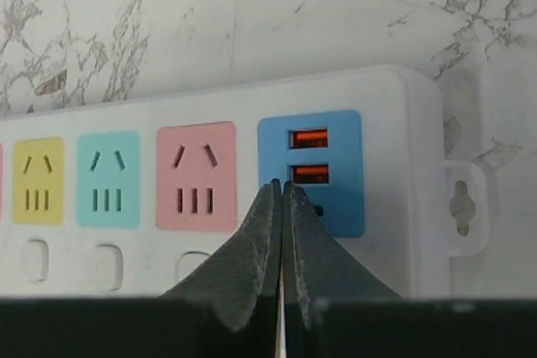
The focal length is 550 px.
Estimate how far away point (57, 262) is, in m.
0.21
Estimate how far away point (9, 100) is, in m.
0.28
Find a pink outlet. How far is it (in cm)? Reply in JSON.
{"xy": [196, 155], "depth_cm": 17.3}
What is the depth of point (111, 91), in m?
0.24
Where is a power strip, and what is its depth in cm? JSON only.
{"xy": [103, 198], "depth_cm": 19.5}
